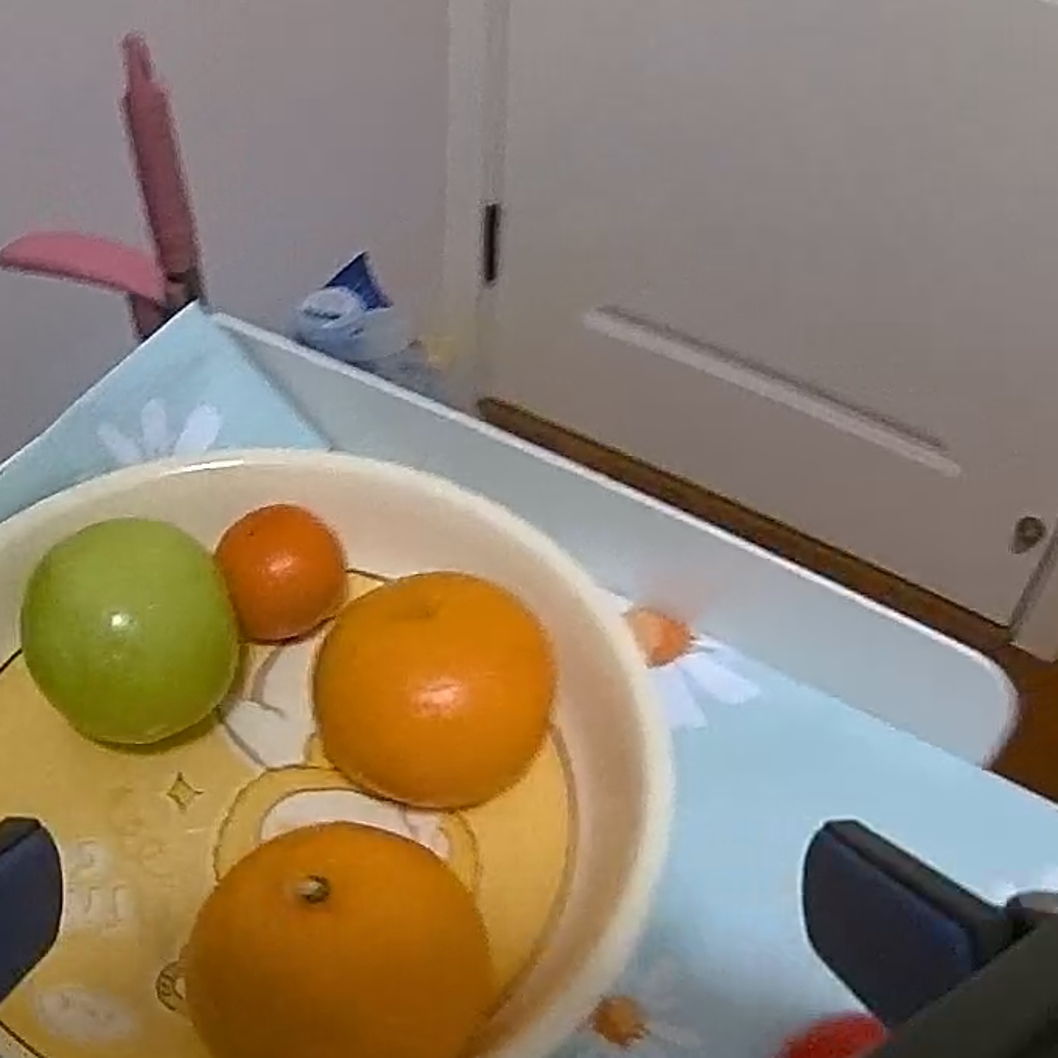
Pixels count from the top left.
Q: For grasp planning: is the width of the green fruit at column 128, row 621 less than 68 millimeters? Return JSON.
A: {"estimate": true}
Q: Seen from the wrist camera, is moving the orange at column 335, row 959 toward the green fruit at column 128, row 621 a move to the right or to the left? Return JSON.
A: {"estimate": "left"}
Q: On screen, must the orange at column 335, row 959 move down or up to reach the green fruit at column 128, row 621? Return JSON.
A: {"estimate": "up"}
